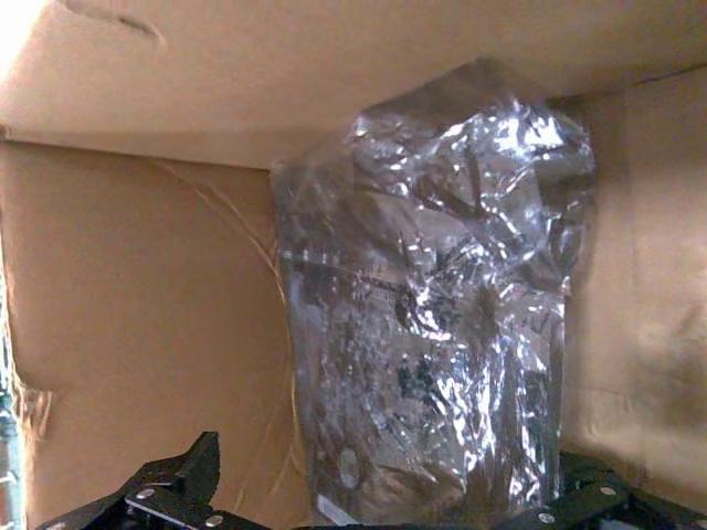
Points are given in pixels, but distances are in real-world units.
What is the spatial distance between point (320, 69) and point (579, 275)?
0.125 m

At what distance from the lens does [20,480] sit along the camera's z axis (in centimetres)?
16.9

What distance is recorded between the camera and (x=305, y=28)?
108 millimetres

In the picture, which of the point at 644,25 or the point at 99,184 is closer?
the point at 644,25

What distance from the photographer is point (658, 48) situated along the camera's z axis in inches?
4.98

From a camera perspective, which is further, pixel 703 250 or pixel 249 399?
pixel 249 399

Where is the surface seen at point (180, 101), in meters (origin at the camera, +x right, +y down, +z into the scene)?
(-0.058, -0.055, 0.147)

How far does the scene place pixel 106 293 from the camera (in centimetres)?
19.1

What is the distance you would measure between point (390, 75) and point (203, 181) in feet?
0.415

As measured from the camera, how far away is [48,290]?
17.5 cm

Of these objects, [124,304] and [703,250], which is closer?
[703,250]

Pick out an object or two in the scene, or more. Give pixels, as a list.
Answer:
- packaging (436,297)

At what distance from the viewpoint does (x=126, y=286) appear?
0.197 m

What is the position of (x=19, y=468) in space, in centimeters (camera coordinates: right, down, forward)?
(-13.1, 8.1, 16.9)

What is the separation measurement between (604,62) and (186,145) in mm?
165

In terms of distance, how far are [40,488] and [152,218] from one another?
0.397 ft

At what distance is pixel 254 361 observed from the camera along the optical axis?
0.249 meters

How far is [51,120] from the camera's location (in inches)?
6.09
